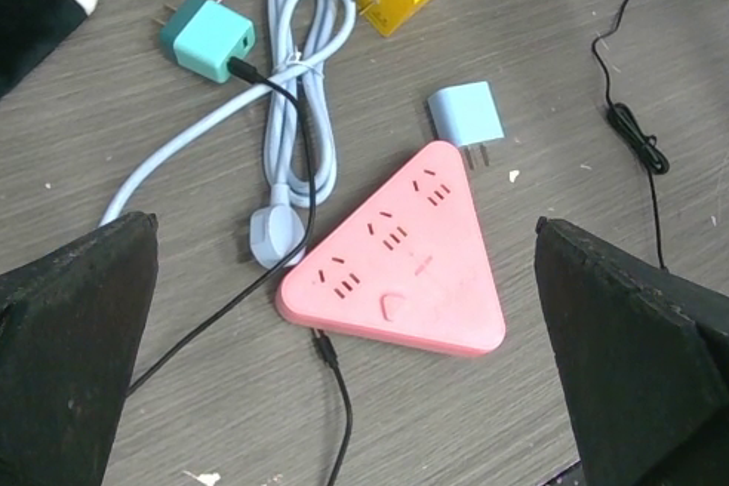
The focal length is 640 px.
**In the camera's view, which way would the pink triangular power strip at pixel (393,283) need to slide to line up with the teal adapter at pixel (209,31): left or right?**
Left.

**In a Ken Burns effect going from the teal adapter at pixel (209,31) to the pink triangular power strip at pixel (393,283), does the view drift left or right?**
Right.

